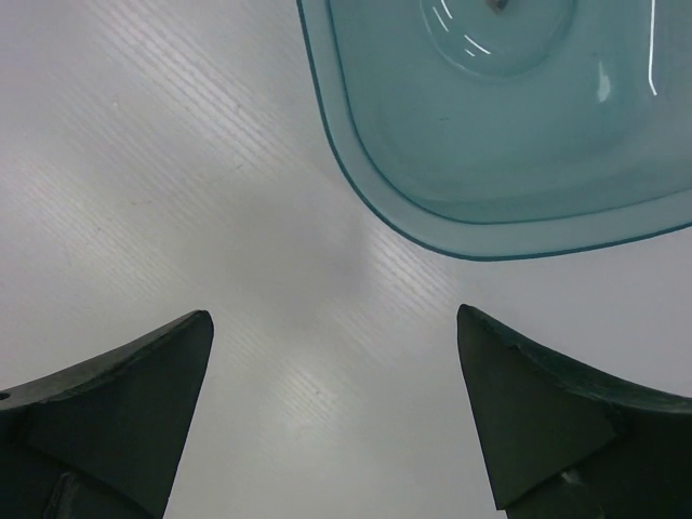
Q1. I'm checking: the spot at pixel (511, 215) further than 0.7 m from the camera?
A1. no

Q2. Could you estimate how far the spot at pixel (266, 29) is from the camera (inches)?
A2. 9.4 in

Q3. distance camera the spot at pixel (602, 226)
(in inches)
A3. 10.9 in

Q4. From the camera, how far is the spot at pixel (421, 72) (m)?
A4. 0.248 m

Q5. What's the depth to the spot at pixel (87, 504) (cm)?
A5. 7.9 cm

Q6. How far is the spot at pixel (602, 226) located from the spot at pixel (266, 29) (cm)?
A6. 24.1 cm

